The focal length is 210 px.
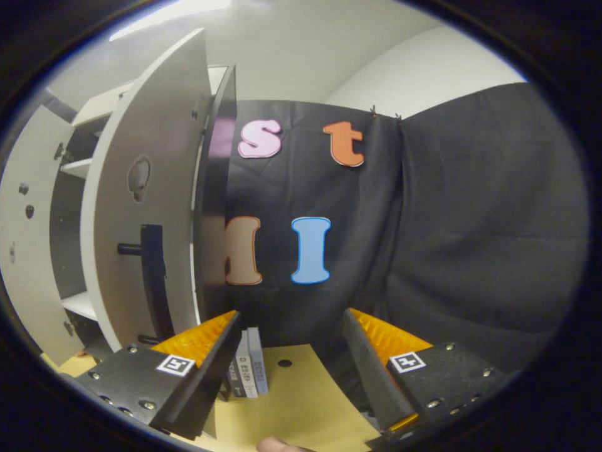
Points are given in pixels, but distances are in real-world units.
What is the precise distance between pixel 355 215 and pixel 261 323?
69.6 centimetres

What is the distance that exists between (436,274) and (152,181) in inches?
35.92

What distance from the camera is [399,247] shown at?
2.888ft

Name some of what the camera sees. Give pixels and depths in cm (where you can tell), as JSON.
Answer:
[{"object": "black cloth wall", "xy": [453, 238], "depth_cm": 61.1}, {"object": "table", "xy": [296, 408]}]

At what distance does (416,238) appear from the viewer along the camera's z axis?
796 millimetres

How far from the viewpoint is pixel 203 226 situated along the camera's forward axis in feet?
1.16

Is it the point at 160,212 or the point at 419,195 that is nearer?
the point at 160,212

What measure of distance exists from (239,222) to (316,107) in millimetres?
761

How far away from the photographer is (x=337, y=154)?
2.796 feet

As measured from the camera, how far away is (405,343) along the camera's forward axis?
0.08m

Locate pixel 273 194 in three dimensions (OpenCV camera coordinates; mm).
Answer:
(-111, -148, 814)

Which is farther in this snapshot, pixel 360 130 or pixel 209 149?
pixel 360 130

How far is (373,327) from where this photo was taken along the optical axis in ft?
0.36

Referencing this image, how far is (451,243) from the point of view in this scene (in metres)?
0.61

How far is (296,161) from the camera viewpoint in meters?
0.83

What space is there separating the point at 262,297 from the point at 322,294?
0.852 feet

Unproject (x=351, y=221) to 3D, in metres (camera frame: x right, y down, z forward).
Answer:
(0.221, -0.024, 0.859)

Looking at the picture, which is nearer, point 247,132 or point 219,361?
point 219,361
